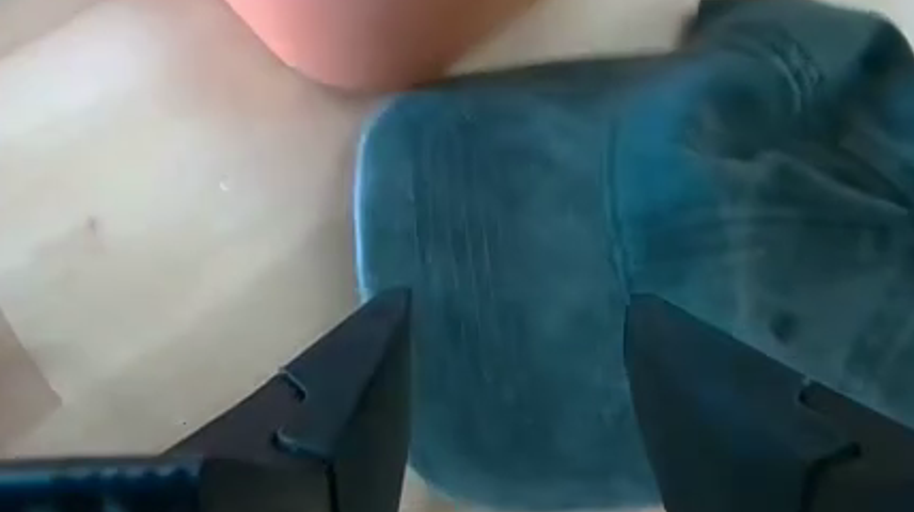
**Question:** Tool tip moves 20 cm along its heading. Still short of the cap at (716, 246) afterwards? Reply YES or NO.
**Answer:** NO

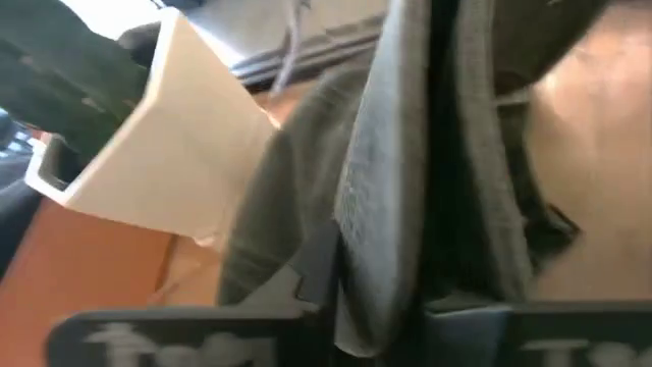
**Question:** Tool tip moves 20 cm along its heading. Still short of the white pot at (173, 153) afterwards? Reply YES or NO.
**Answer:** NO

